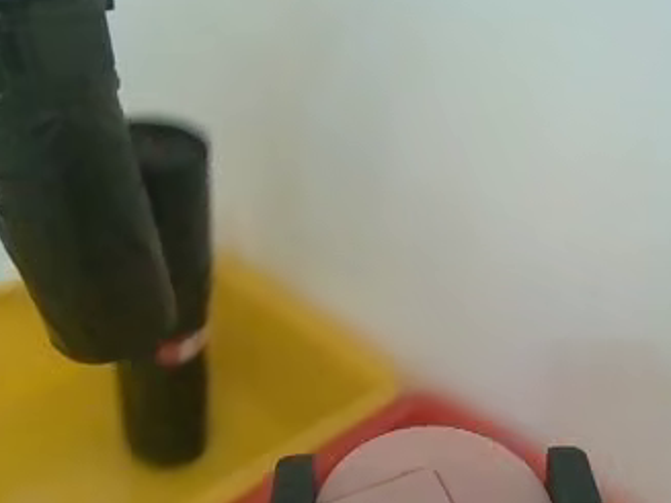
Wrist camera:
How far apart are point x=665, y=48 and point x=206, y=286 in real space, point to point?
That's roughly 201mm.
If I drew a straight line from point x=206, y=454 to point x=530, y=419, how long would it be?
Approximately 162mm.
what is distance of point x=206, y=286 to the camera
345mm from the camera.
